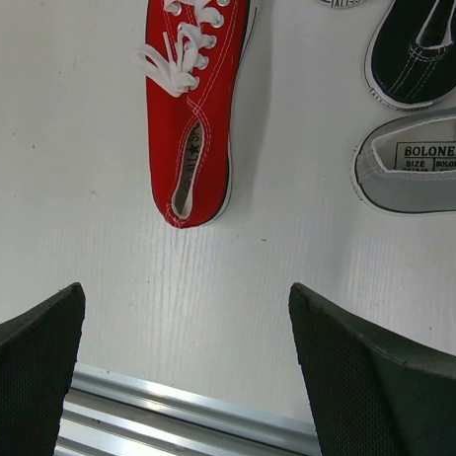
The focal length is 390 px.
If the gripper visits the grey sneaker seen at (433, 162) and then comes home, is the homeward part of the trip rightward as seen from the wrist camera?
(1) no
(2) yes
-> 1
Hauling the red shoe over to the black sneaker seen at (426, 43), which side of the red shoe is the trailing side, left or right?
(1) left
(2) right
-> 1
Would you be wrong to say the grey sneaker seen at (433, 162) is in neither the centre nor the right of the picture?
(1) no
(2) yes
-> 2
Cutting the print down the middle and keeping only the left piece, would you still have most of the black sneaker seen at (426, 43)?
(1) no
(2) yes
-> 1
